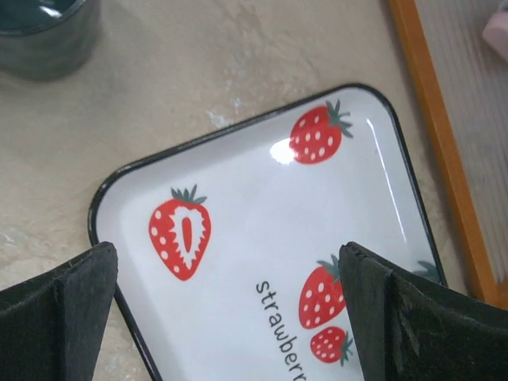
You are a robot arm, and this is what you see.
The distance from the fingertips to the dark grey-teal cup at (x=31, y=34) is 13.5 cm.
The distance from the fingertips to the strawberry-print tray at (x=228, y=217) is 14.1 cm.
